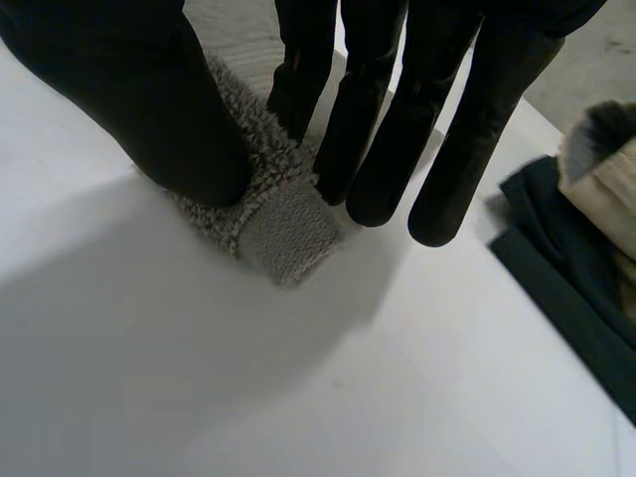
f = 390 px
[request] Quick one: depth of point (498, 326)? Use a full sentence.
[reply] The range from the camera to point (498, 326) is 18.7 centimetres.
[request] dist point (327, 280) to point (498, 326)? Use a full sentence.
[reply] The vector from point (327, 280) to point (498, 326) has a length of 9.5 centimetres.
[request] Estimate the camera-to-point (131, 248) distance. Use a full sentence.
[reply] In this image, the depth of point (131, 248) is roughly 11.7 centimetres.
